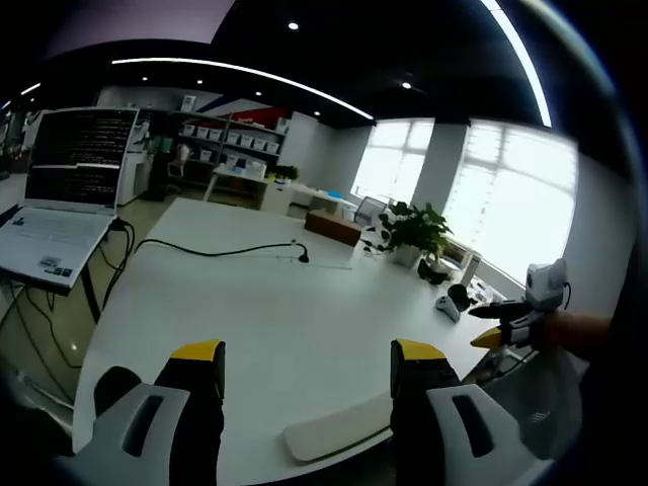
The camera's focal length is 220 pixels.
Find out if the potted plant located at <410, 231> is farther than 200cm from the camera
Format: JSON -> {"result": false}
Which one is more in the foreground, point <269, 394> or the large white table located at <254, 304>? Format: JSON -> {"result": "point <269, 394>"}
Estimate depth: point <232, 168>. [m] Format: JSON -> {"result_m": 3.26}
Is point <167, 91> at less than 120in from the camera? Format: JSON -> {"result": false}
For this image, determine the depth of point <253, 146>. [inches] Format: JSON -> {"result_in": 198}
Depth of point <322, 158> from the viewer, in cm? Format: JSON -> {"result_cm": 597}
